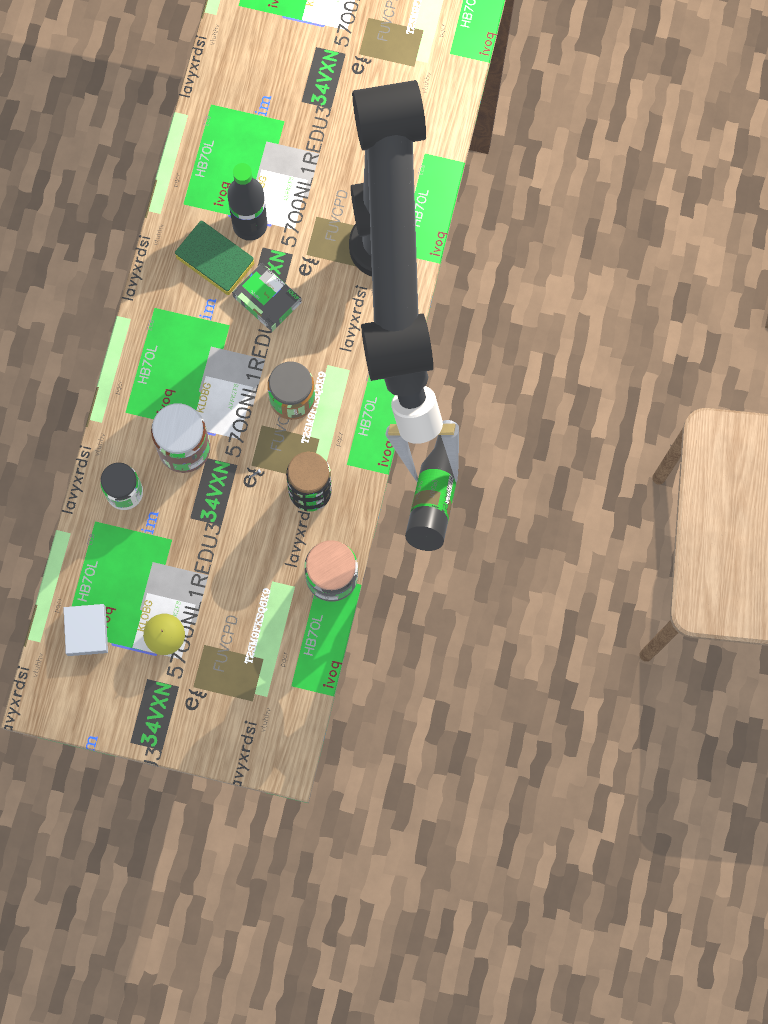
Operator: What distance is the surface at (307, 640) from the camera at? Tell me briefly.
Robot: The surface at (307, 640) sits about 3.20 m away.
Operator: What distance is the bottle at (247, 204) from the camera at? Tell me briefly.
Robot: The bottle at (247, 204) sits about 3.20 m away.
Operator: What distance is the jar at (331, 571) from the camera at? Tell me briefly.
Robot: The jar at (331, 571) sits about 3.11 m away.
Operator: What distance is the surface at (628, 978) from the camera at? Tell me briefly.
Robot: The surface at (628, 978) sits about 3.92 m away.
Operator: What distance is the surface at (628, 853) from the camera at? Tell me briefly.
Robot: The surface at (628, 853) sits about 3.98 m away.
